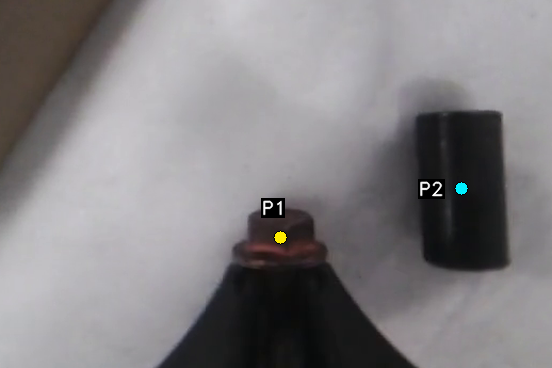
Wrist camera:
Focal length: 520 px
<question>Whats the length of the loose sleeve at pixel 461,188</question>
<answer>36 mm</answer>
